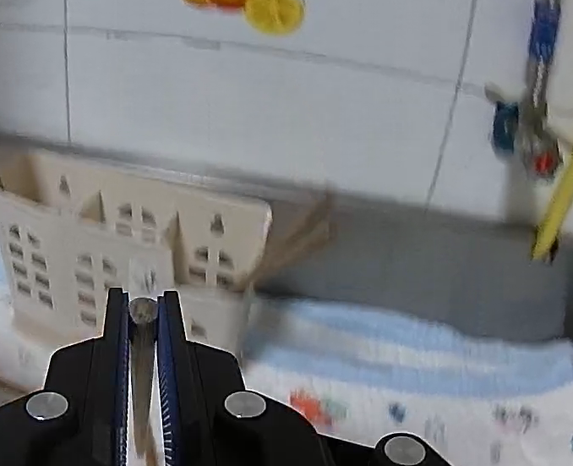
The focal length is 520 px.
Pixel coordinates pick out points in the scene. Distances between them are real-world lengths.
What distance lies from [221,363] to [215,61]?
0.346m

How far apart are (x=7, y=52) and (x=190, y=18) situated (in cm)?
18.1

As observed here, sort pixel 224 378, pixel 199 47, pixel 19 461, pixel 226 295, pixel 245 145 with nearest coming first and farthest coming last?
pixel 19 461, pixel 224 378, pixel 226 295, pixel 199 47, pixel 245 145

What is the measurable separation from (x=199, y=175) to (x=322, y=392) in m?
0.212

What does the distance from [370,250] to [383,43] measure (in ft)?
0.570

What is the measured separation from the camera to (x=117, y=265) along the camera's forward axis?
0.321 metres

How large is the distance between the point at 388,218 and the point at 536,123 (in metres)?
0.148

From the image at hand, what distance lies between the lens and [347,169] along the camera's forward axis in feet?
1.463

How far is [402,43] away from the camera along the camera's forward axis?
1.257 feet

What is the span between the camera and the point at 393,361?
0.454 meters

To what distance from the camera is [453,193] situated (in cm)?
44.9

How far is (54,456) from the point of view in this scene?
2.70 inches

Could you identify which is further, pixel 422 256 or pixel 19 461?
pixel 422 256

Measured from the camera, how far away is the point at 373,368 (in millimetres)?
442

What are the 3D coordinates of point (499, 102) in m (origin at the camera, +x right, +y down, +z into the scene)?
(0.183, -0.099, 0.399)

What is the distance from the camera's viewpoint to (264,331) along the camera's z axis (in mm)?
456

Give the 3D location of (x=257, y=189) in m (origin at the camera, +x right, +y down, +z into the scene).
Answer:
(-0.025, -0.036, 0.439)

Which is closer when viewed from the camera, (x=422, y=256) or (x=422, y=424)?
(x=422, y=424)

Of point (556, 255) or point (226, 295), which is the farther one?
point (556, 255)

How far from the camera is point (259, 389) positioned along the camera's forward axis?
40.5 cm

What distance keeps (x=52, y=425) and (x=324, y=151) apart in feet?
1.269

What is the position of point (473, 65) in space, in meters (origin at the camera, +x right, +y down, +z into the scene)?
(0.158, -0.126, 0.387)

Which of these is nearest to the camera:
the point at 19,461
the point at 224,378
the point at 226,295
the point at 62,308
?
the point at 19,461
